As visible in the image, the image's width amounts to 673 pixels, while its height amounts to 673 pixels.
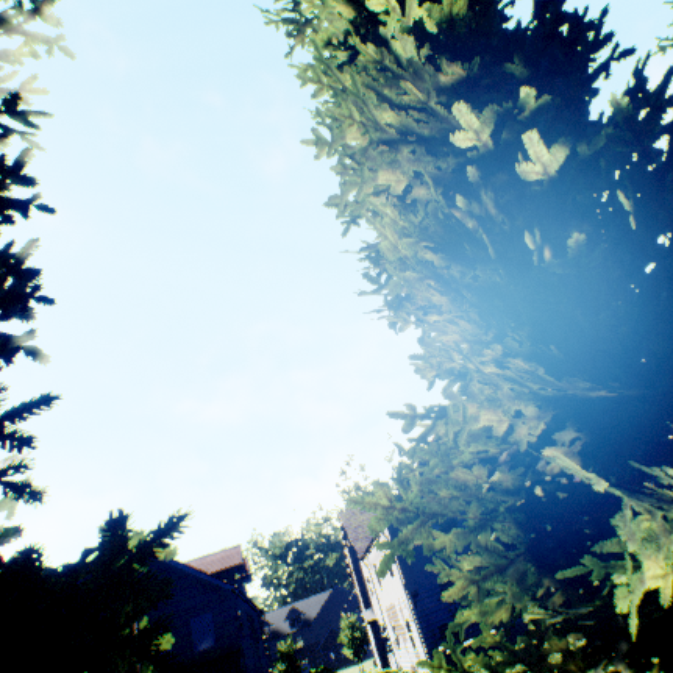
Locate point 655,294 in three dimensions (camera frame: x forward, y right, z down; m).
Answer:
(4.31, 2.96, -0.39)

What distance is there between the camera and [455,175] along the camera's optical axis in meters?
5.00

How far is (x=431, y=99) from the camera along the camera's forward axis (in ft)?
14.5

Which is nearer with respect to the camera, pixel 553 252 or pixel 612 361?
pixel 612 361

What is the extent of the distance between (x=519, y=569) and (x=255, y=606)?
38.2m

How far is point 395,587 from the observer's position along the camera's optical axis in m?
26.8

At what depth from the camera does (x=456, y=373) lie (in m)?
4.49

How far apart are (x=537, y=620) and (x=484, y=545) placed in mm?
1727

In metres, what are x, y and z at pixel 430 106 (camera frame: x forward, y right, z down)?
(4.48, 0.87, -2.09)

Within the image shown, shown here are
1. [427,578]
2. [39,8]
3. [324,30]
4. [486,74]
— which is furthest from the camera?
[427,578]

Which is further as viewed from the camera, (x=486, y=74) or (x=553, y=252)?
(x=486, y=74)

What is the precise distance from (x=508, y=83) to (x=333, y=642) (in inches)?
3433

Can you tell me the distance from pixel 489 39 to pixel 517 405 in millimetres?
3825

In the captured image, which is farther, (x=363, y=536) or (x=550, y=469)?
(x=363, y=536)

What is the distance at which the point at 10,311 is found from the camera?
415 cm

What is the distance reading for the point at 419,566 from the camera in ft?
81.4

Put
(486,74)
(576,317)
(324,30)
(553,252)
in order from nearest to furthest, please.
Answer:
(576,317) < (553,252) < (486,74) < (324,30)

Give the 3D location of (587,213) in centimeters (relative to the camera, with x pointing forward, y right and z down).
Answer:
(394, 210, -103)

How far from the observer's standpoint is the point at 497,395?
384cm

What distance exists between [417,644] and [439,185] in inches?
1018

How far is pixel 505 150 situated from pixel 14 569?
14.1ft

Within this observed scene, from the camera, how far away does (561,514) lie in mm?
4220

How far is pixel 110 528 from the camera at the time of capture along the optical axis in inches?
90.6
